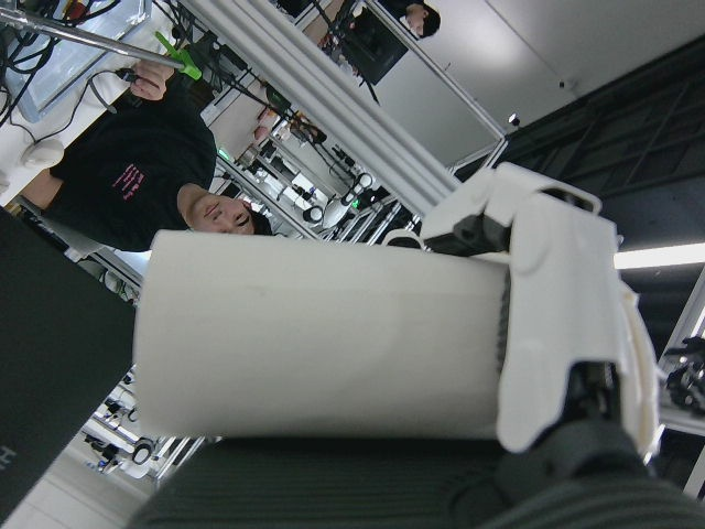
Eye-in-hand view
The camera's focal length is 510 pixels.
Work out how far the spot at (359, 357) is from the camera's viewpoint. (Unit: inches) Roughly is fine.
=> Maybe 4 inches.
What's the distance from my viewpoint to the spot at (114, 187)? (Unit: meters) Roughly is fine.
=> Looks like 1.36 meters.
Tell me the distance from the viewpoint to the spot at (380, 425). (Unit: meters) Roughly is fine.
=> Estimated at 0.11 meters.
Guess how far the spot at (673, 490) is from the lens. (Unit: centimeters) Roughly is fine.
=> It's about 8 centimeters away.
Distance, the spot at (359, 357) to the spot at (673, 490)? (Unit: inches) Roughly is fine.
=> I'd say 2 inches.
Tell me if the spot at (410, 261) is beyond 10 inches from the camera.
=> No.
